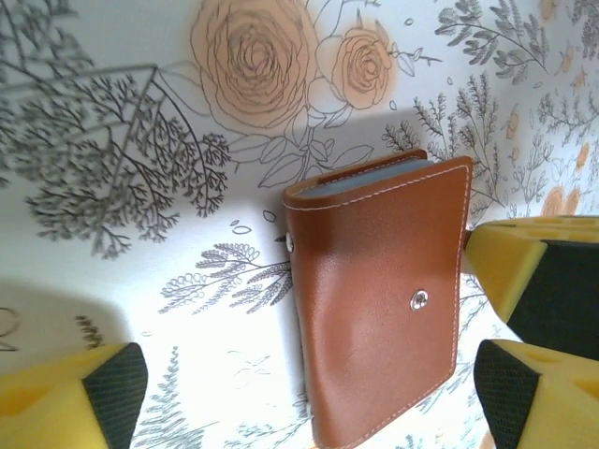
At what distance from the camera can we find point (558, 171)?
25.7cm

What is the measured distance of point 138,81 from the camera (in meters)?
0.085

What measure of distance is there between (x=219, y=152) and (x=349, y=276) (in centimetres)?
5.5

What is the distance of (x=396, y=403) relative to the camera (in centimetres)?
15.0

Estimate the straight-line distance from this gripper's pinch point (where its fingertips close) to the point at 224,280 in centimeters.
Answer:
3.7

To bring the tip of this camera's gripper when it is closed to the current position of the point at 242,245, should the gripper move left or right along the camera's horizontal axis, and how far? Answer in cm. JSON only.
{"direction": "left", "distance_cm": 2.0}

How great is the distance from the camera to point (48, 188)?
0.079 m

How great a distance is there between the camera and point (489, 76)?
0.174m

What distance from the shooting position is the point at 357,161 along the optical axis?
13.5 cm

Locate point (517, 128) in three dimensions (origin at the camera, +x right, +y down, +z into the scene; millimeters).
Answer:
(121, -55, 204)

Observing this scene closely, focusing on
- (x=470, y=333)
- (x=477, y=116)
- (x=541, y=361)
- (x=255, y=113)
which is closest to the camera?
(x=541, y=361)

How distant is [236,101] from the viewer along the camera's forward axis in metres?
0.101

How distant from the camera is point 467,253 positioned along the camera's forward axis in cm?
16.5

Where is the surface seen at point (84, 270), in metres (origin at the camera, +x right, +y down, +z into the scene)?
(-0.053, 0.011, 0.088)

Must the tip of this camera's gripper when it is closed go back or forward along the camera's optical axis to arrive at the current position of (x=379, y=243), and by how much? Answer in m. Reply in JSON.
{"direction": "forward", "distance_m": 0.025}

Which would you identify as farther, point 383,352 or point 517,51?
point 517,51

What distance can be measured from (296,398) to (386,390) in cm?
3.6

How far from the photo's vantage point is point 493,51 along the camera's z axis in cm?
17.1

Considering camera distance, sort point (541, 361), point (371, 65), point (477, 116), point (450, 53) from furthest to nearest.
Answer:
point (477, 116) > point (450, 53) > point (371, 65) > point (541, 361)

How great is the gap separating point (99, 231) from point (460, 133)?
0.155m

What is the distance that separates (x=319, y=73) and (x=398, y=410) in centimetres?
13.6

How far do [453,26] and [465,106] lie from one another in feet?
0.117

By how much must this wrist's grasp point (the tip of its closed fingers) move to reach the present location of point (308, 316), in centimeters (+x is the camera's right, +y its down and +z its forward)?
(0.0, -0.5, 2.5)

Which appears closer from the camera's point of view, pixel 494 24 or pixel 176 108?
pixel 176 108

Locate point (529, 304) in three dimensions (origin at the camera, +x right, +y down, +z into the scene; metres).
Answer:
(0.083, 0.029, 0.132)

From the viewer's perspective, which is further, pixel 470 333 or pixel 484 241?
pixel 470 333

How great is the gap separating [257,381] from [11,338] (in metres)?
0.077
